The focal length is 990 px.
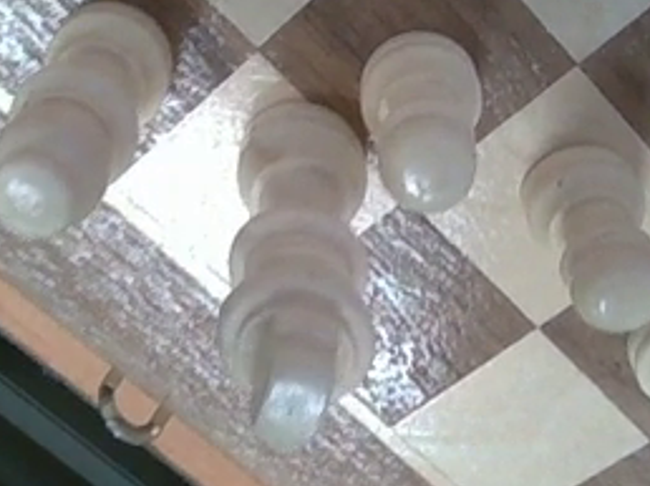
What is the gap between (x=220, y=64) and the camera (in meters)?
0.133

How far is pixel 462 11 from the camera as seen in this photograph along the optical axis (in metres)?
0.129

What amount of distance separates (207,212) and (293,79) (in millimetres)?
24

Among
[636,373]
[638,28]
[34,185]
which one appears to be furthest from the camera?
[636,373]

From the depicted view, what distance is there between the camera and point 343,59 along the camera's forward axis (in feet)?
0.436

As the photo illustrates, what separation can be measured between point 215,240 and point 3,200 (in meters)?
0.053

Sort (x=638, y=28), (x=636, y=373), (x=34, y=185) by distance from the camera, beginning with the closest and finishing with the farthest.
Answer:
(x=34, y=185), (x=638, y=28), (x=636, y=373)

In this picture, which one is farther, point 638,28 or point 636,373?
point 636,373

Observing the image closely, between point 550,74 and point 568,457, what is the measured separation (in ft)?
0.224

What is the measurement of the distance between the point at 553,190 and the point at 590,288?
0.019 meters

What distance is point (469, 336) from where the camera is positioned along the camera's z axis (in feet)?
0.511

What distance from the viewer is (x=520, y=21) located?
130mm

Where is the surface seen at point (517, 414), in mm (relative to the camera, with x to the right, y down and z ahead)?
(31, 28, 163)

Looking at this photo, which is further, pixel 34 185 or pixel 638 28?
pixel 638 28

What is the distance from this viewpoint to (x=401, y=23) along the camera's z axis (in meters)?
0.130

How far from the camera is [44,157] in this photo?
0.320 feet

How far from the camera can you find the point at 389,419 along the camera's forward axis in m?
0.165

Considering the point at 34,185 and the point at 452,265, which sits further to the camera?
the point at 452,265

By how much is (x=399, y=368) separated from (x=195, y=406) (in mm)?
34

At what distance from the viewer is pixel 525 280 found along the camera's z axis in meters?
0.150

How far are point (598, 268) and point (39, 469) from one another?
0.502 feet

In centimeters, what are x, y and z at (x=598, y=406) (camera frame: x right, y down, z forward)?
(4.4, 2.6, 16.2)

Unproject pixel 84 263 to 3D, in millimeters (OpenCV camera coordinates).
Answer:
(-37, 3, 150)
